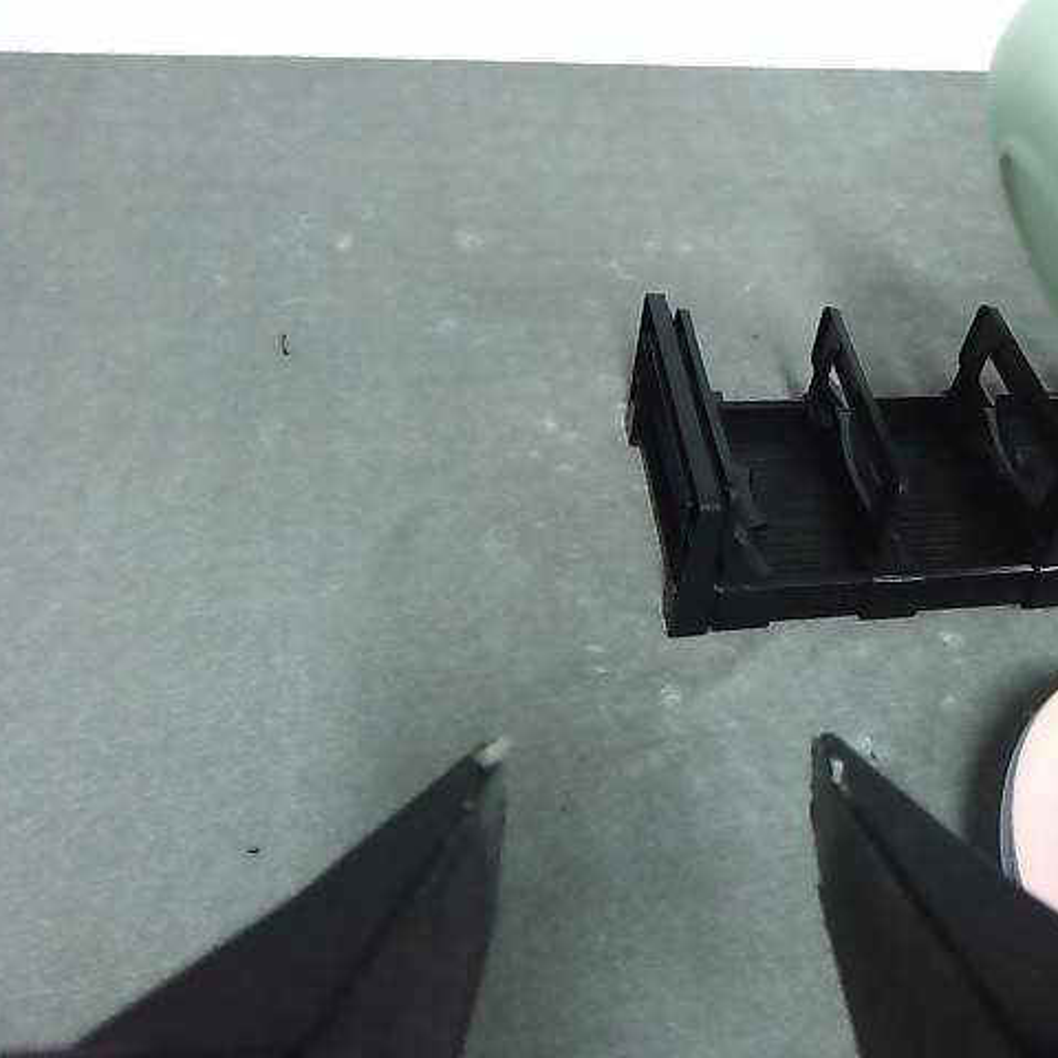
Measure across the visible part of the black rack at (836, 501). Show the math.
True size ≈ 13.1 cm
Edges: (988, 307), (988, 605)
Size in the image = 605 − 307 = 298 px
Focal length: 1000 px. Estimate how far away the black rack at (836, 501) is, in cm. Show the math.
Distance = focal length × true size ÷ size in the image = 1000 × 13.1 ÷ 298 = 44.0 cm
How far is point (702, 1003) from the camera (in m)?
0.316
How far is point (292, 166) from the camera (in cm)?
57.3
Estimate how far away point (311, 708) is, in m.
0.362
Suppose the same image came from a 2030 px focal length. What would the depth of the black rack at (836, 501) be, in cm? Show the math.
Distance = focal length × true size ÷ size in the image = 2030 × 13.1 ÷ 298 = 89.2 cm
